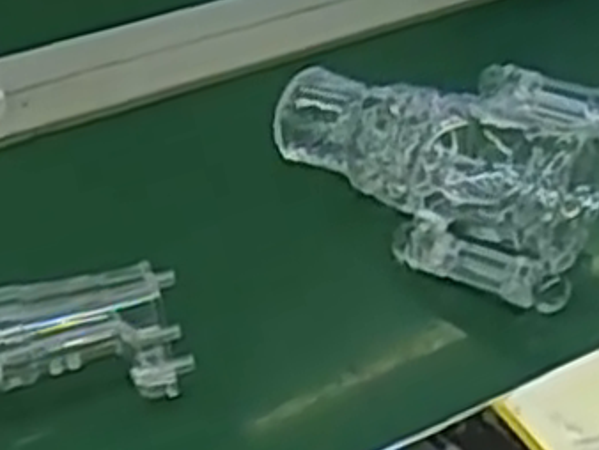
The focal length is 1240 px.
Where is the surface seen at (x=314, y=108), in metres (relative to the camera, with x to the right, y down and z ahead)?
(0.009, -0.065, 0.698)

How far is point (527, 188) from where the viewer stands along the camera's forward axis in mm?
636

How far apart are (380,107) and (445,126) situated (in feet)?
0.12

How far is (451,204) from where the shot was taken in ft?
2.16

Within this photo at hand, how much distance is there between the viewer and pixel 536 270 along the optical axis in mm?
622

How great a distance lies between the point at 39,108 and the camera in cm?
76.8

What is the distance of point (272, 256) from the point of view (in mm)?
721

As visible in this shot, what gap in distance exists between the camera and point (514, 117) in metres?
0.67

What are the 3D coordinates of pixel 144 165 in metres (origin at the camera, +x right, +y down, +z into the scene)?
(-0.088, -0.034, 0.719)

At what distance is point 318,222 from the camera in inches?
28.18

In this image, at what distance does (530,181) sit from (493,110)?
0.183ft

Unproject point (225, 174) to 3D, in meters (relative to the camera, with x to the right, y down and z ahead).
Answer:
(-0.042, -0.029, 0.717)

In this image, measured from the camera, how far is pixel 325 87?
2.270 ft

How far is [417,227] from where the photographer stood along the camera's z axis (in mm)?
657

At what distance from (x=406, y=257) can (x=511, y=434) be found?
0.403ft

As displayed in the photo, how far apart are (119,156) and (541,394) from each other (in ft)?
0.92

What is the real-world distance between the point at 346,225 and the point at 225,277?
0.248 ft
